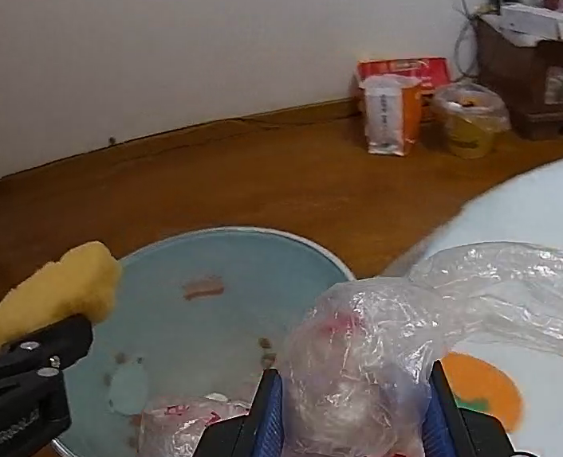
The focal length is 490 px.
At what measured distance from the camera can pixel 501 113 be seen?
1526 millimetres

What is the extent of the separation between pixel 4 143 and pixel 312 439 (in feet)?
7.729

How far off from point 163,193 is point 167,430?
1.712 m

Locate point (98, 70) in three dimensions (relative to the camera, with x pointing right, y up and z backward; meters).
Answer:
(-0.777, 0.661, -1.895)

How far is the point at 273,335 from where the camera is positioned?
0.435m

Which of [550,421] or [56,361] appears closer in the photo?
[56,361]

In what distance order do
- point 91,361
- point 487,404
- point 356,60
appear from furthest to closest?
1. point 356,60
2. point 91,361
3. point 487,404

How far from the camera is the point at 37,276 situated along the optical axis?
198 millimetres

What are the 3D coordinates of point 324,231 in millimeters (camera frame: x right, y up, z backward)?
(123, -8, -1425)

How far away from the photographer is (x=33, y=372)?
0.134 m

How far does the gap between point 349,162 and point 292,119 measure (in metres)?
0.450

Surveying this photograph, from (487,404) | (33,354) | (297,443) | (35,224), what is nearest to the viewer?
(297,443)

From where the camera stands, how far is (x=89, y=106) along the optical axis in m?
1.978

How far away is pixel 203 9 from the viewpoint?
1802mm

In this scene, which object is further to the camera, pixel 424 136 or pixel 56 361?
pixel 424 136

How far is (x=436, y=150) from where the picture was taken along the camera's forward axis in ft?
5.563

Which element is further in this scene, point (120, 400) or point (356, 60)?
point (356, 60)

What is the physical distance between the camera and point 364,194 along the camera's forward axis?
1541 mm

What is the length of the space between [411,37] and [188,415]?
2049 mm

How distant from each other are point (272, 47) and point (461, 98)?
78.1 centimetres

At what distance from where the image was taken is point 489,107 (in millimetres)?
1539

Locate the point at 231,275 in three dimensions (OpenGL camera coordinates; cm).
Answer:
(-4.2, -3.9, -40.6)

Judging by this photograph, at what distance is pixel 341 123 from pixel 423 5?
2.007 feet
